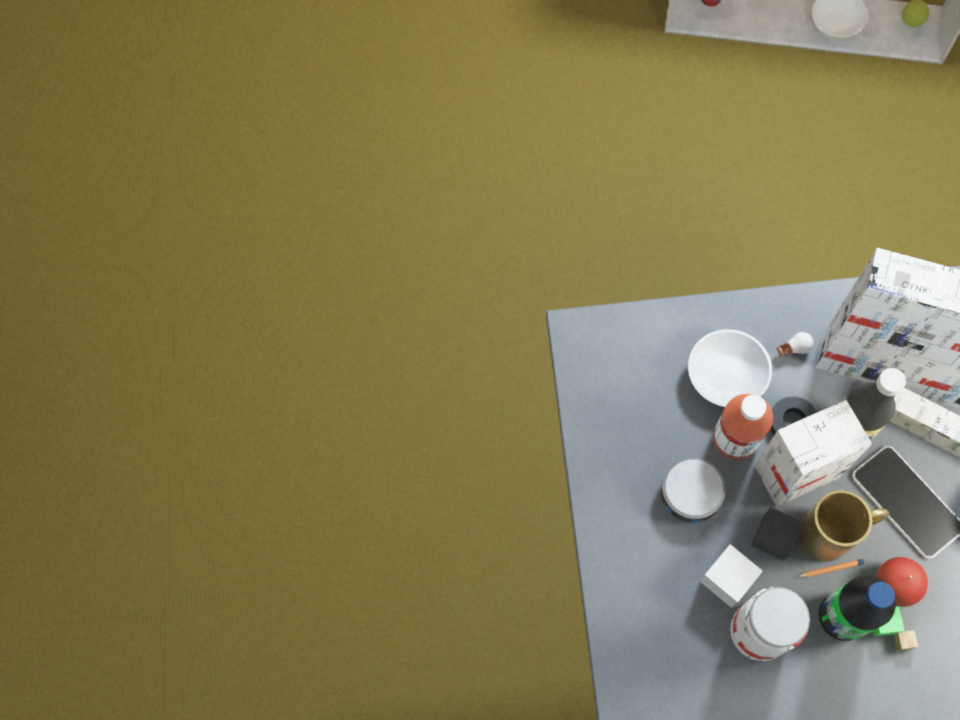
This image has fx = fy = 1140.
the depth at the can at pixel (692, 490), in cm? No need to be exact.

155cm.

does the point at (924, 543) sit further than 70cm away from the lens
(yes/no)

Yes.

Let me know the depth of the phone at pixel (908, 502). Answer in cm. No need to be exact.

156cm.

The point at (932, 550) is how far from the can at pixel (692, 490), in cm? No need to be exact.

33cm.

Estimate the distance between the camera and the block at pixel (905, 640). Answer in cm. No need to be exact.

148cm.

